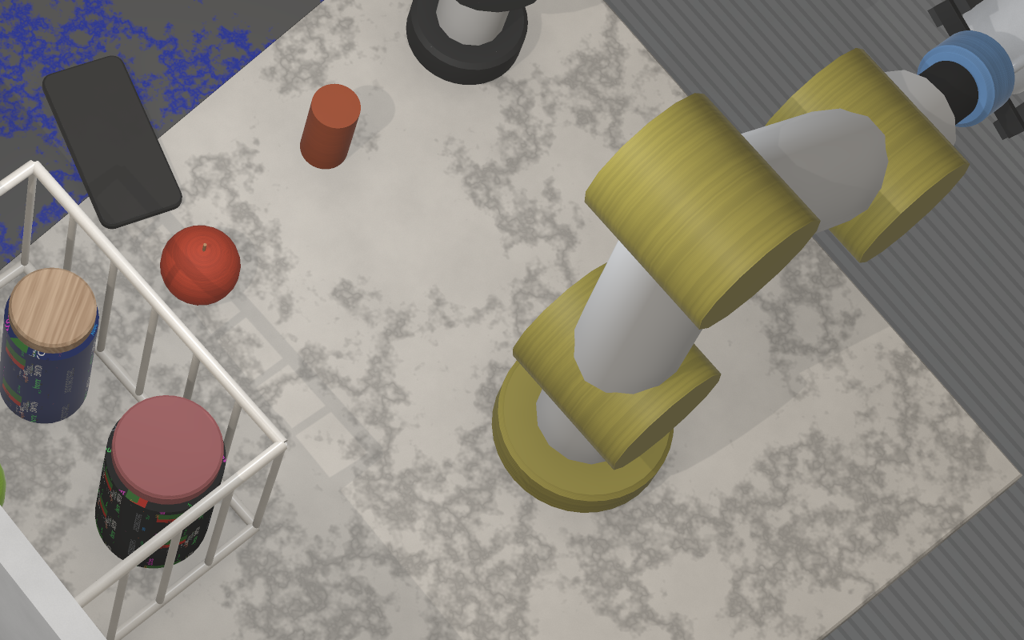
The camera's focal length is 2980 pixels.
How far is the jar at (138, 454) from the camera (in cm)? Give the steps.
Physical size ≈ 8.0 cm
Edge pixels: (115, 424), (183, 512)
Size in the image = √((183 − 115)² + (512 − 424)²) = 111 px
Distance from the camera = focal length × physical size / size in the image = 2980 × 8.0 / 111 = 214.8 cm
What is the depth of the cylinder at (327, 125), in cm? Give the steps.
Physical size ≈ 3.8 cm
Edge pixels: (307, 119), (353, 133)
Size in the image = √((353 − 307)² + (133 − 119)²) = 48 px
Distance from the camera = focal length × physical size / size in the image = 2980 × 3.8 / 48 = 235.9 cm
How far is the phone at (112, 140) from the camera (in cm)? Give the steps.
Physical size ≈ 6.9 cm
Edge pixels: (73, 158), (151, 124)
Size in the image = √((151 − 73)² + (158 − 124)²) = 85 px
Distance from the camera = focal length × physical size / size in the image = 2980 × 6.9 / 85 = 241.9 cm
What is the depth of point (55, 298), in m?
2.173
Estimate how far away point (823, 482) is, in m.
2.402
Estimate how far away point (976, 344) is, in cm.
342.5
